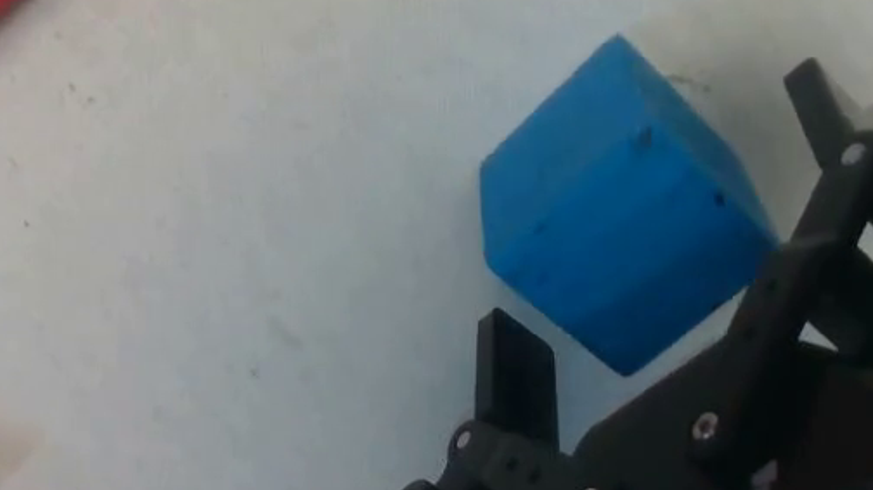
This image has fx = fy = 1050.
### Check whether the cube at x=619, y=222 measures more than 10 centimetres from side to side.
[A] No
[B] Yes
A

